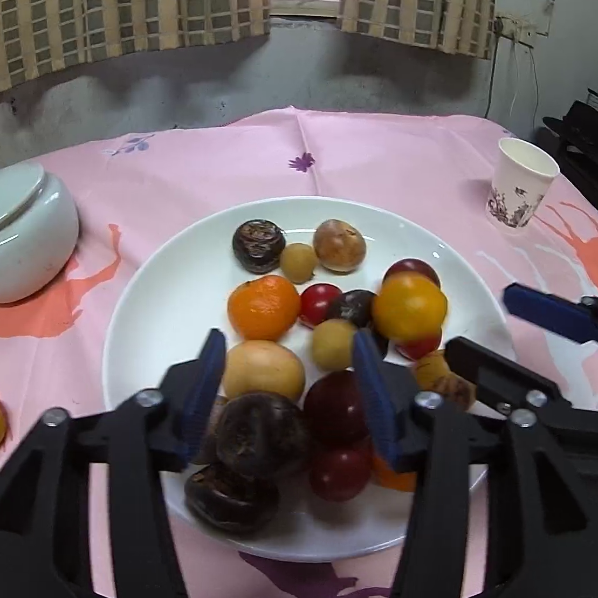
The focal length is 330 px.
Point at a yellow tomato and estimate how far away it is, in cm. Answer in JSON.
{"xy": [409, 308], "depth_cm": 16.0}
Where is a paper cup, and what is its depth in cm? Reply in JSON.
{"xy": [522, 191], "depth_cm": 25.8}
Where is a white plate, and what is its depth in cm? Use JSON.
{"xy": [137, 319], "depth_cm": 19.6}
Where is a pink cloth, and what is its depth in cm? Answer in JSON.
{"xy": [191, 167], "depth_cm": 35.3}
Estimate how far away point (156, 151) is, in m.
0.384
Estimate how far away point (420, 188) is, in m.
0.337
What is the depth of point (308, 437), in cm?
12.1
